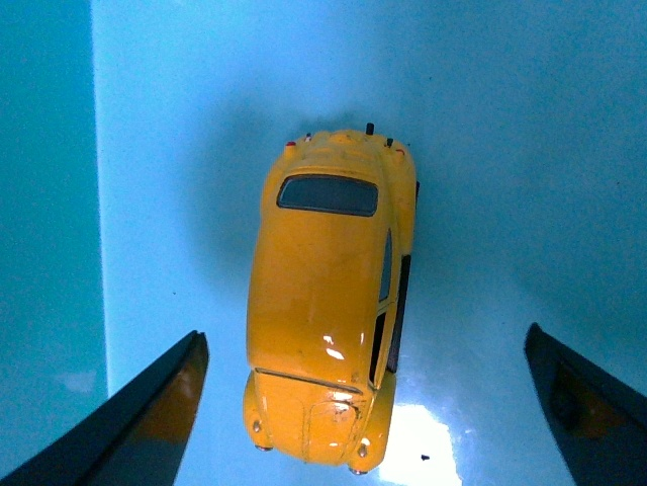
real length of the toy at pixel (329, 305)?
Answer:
Looks like 9.1 cm.
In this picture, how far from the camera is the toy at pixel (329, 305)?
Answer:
Around 9.3 cm.
